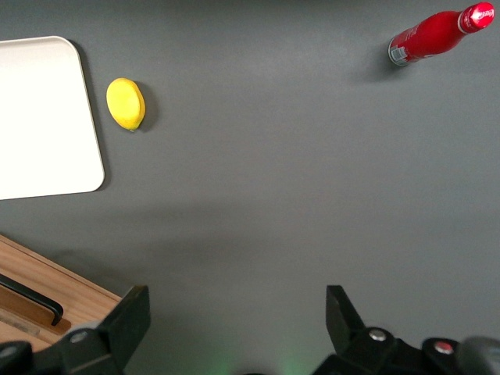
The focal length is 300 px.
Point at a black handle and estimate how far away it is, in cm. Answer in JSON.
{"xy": [28, 293], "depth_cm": 47.3}
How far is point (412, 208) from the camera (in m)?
0.580
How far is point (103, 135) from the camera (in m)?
0.545
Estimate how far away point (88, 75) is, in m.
0.520
